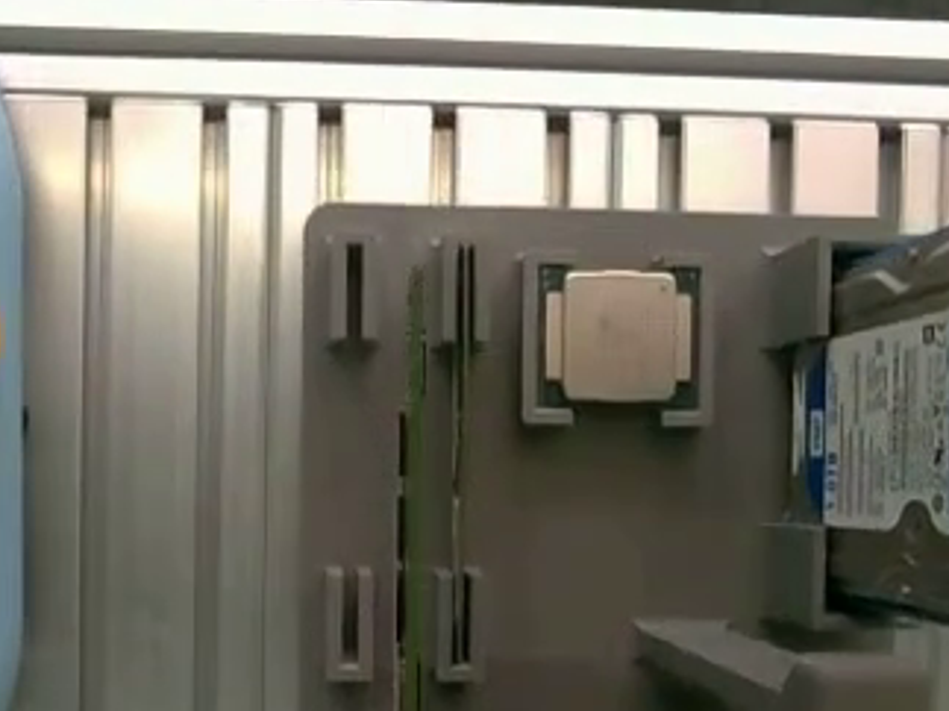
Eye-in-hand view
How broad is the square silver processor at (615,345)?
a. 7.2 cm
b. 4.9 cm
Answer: b.
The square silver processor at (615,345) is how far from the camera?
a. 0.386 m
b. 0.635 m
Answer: a.
